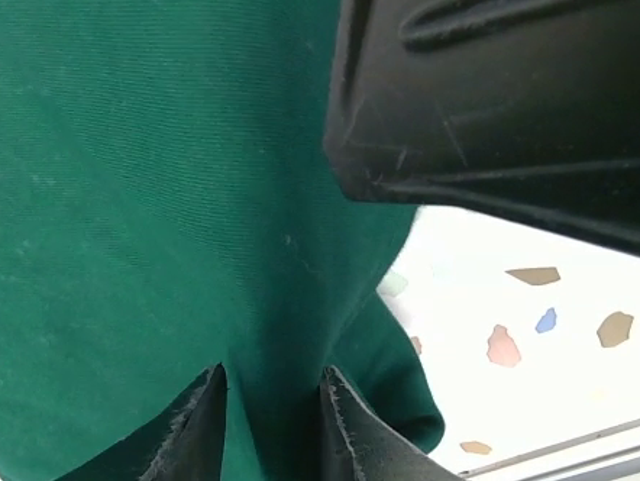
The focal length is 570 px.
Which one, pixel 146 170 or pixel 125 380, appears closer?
pixel 146 170

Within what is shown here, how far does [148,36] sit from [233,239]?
0.05 meters

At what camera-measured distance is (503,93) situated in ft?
0.21

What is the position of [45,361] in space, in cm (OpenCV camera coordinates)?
(-9.5, 4.2, 18.9)

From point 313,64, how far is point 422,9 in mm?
79

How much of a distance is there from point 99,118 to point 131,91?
0.045 ft

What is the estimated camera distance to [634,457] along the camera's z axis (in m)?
0.23

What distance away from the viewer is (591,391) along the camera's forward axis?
217 mm

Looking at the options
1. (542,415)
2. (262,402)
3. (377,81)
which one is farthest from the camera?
(542,415)

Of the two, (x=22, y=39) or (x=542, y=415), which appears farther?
(x=542, y=415)

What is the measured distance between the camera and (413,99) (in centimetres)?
7.5

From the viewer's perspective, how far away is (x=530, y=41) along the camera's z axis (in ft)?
0.19

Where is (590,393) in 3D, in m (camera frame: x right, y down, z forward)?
(0.105, 0.059, 0.217)

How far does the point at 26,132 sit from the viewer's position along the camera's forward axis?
0.523 ft

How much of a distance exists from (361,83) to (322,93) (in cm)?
6.4

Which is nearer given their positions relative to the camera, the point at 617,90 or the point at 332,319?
the point at 617,90

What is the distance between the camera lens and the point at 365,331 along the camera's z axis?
0.17m

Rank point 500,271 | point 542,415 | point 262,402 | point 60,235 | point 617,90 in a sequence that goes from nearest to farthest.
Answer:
1. point 617,90
2. point 262,402
3. point 60,235
4. point 500,271
5. point 542,415

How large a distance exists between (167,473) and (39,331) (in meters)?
0.13

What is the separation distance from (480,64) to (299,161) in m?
0.08

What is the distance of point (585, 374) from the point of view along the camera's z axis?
21.4 cm

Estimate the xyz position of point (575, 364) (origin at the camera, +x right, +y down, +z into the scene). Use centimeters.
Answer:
(9.7, 4.7, 21.2)

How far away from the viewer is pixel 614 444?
22.8 centimetres
